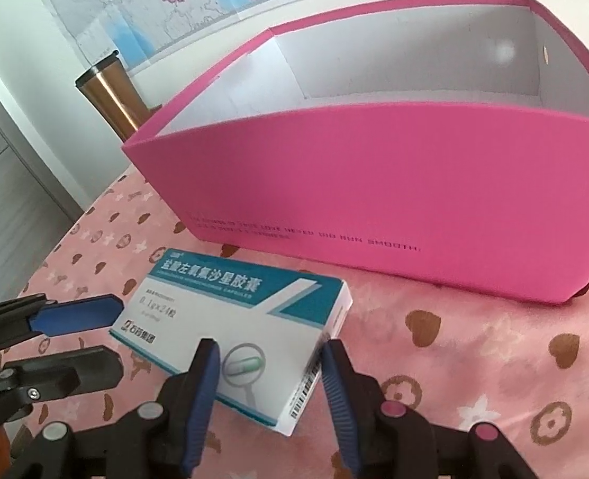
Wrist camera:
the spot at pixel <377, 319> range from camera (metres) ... 0.164
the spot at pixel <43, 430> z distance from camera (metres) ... 0.052
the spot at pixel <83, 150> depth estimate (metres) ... 0.975
